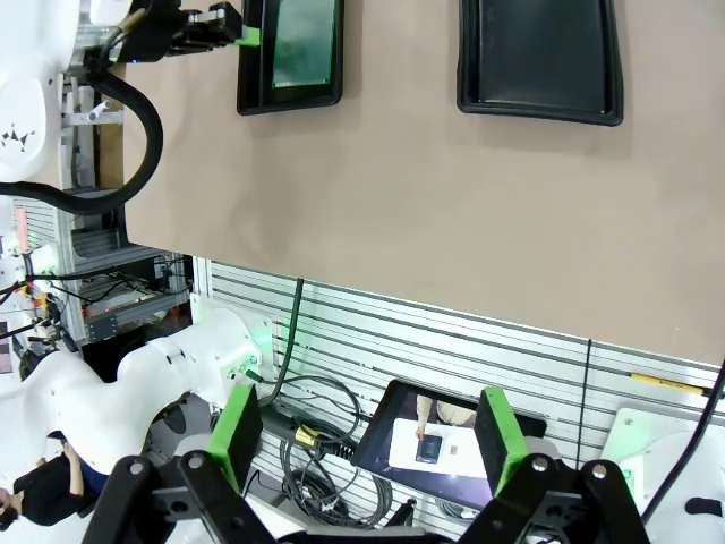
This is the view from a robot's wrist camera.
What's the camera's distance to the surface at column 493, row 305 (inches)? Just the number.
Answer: 14.7
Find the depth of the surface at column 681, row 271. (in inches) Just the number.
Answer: 10.8
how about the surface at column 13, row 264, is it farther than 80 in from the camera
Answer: nope
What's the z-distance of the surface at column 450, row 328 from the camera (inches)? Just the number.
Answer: 21.7
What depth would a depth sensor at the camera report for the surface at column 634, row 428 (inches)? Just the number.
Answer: 16.9
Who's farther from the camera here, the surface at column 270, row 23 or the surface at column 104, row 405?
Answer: surface at column 104, row 405
